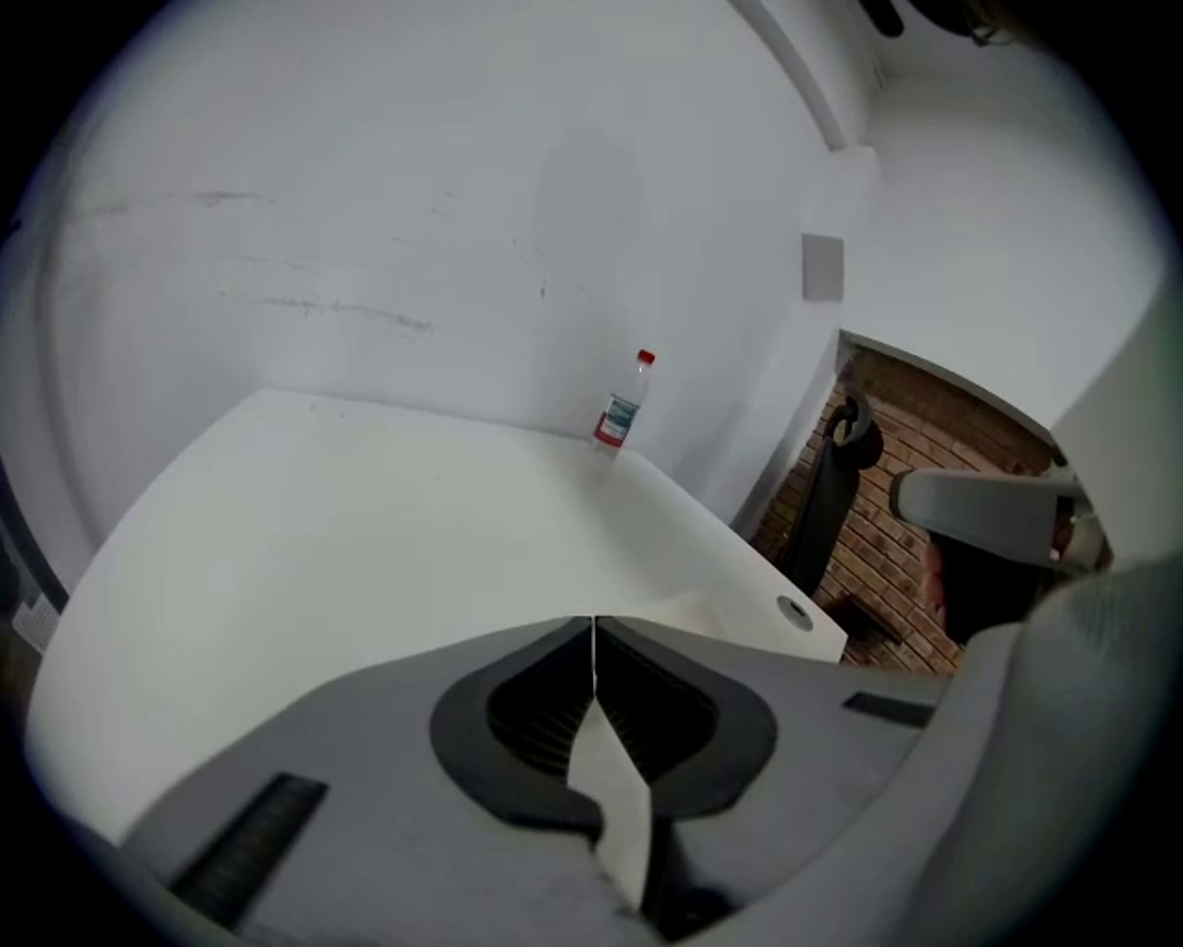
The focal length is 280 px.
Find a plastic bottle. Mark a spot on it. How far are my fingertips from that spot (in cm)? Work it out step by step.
Where the fingertips would meet: pixel (611, 600), depth ~ 11.0 cm
Plastic bottle: pixel (625, 400), depth ~ 52.1 cm
Forward = object depth - fingertip depth = 52.1 - 11.0 = 41.1 cm
Right of the fingertips ~ 5.5 cm
Down from the fingertips ~ -19.1 cm
Distance = sqrt(forward**2 + right**2 + down**2) = sqrt(41.1**2 + 5.5**2 + (-19.1)**2) = 45.7 cm
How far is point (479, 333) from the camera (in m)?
0.43
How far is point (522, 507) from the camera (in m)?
0.33
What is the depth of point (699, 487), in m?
1.02
